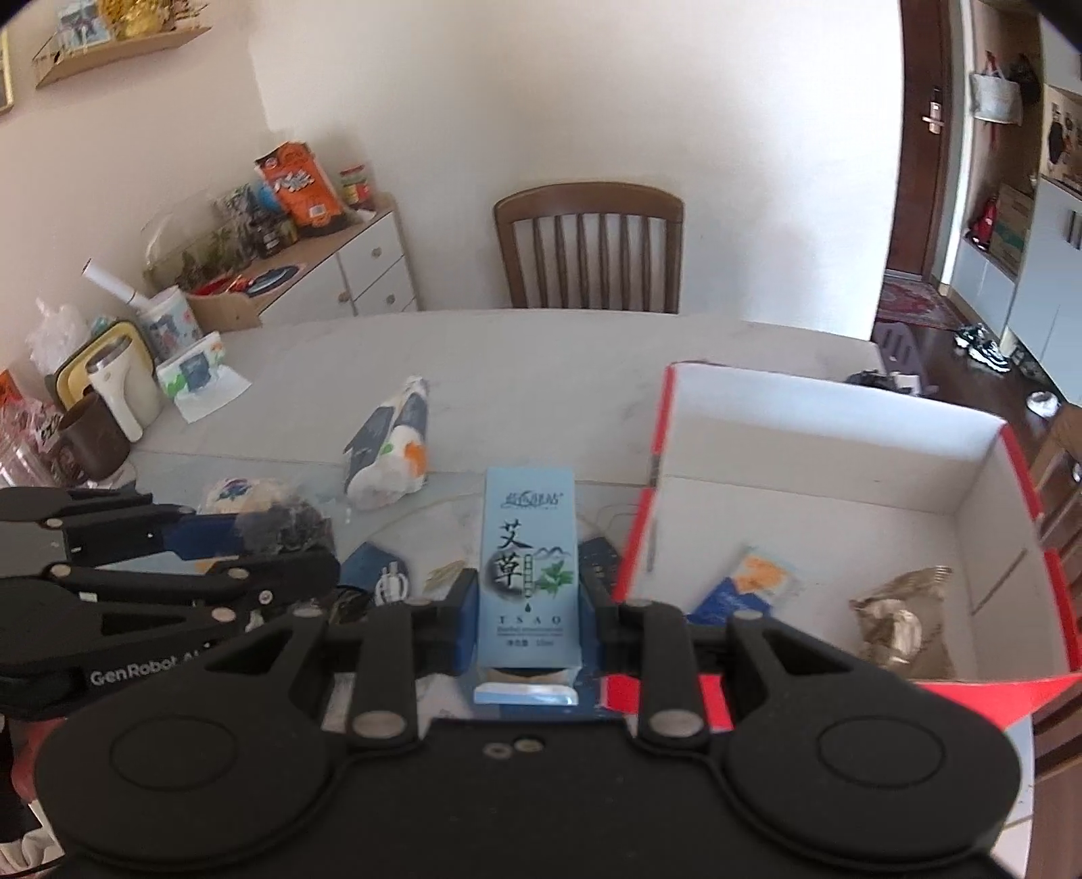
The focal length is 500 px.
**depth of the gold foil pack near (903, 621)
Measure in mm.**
~230 millimeters.

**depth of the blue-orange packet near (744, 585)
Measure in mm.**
~305 millimeters.

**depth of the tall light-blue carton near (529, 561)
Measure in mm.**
~136 millimeters.

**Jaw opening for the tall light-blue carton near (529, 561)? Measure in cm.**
~2.6 centimeters.

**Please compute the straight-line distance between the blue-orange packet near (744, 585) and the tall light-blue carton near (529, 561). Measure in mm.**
~227 millimeters.

